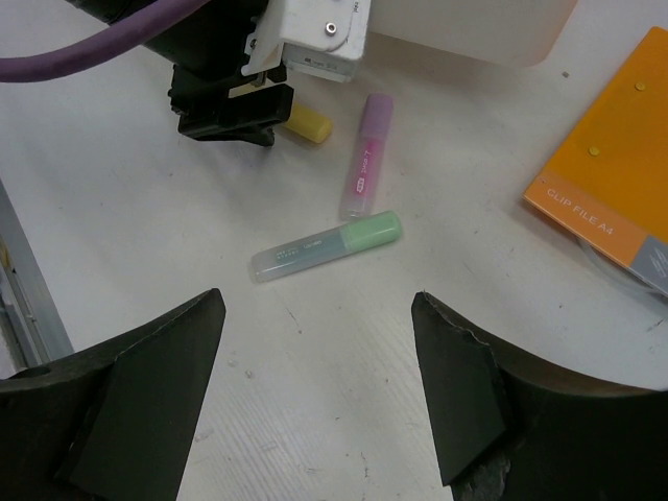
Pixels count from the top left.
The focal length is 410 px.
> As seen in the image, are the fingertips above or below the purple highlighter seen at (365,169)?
below
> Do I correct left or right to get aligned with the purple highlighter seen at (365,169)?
right
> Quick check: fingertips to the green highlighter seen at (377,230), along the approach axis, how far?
~13.3cm
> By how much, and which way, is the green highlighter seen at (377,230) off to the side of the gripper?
right: 3.8cm
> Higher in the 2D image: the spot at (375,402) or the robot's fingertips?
the robot's fingertips
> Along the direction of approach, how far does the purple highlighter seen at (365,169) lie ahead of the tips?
~18.4cm
